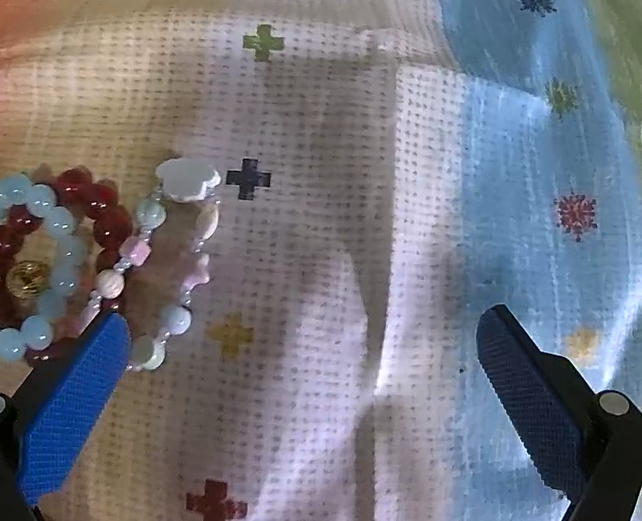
Order the spot at <625, 189> and the spot at <357, 512> by distance to the camera: which is closest?
The spot at <357, 512> sits closer.
Please determine how far apart the spot at <531, 208> and the spot at <420, 22> are. No need to be exact.
That's roughly 10 cm.
Please determine whether the spot at <420, 22> is closer to the camera than the spot at <379, 243>. (Y/N)
N
